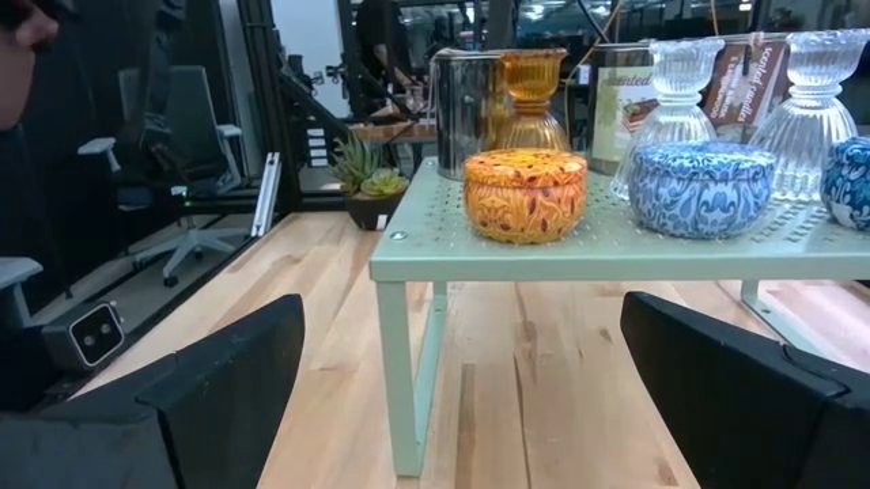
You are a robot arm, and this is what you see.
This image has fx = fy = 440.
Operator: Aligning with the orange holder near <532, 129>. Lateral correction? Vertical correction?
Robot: 47 mm right / 28 mm up
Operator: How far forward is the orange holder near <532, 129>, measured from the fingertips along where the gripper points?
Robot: 190 mm
